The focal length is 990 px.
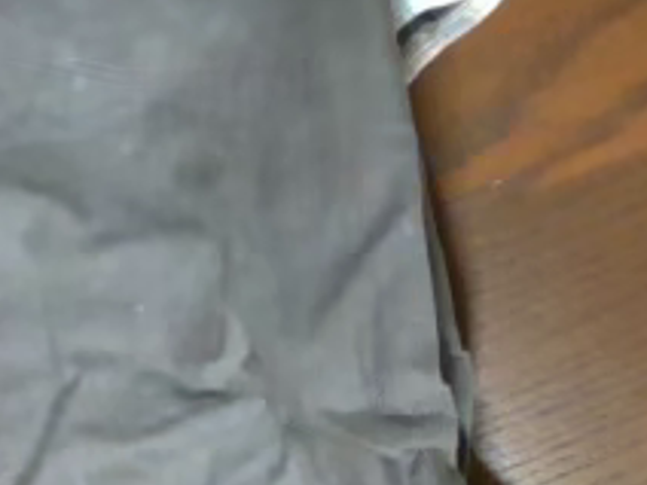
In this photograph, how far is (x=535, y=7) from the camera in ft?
0.822

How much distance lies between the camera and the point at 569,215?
25.6 cm

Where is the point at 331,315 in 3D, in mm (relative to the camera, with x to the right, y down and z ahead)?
(3, 19, 268)

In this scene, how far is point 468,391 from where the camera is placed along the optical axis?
0.265m

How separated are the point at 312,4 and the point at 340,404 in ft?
0.346

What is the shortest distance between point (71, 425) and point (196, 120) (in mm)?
88

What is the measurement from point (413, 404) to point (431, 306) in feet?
0.089

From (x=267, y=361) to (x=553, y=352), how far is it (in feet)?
0.251

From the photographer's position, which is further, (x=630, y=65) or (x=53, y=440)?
(x=53, y=440)

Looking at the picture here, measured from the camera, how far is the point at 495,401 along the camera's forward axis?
265mm

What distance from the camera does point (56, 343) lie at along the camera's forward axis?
278mm

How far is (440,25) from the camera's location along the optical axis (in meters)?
0.251

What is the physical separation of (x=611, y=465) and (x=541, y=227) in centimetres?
6.9

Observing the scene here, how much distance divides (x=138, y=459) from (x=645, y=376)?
0.452 ft

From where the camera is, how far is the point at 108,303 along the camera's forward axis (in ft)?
0.900

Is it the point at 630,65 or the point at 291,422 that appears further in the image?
the point at 291,422

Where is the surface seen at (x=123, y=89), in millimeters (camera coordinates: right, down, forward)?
(-50, -39, 266)

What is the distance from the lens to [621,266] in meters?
0.256

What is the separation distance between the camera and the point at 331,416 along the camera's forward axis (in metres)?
0.271

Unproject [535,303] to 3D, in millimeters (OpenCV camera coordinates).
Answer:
(57, 16, 260)
